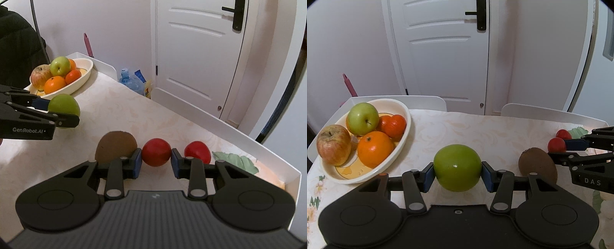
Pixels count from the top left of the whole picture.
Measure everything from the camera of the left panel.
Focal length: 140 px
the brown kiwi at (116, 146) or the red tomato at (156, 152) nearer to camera The red tomato is closer.
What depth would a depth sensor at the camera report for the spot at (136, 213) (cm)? Roughly 4.5 centimeters from the viewpoint.
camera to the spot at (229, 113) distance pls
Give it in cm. I'd estimate 110.9 centimeters.
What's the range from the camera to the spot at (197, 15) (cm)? Roughly 82.0 centimeters.
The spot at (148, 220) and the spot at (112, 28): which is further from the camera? The spot at (112, 28), it's more distant.
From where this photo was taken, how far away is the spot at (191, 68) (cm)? About 114.3 centimeters from the camera.
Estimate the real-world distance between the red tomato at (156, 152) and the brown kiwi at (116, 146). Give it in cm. I get 4.9 centimeters.
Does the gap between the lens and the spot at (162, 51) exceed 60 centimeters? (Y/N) Y
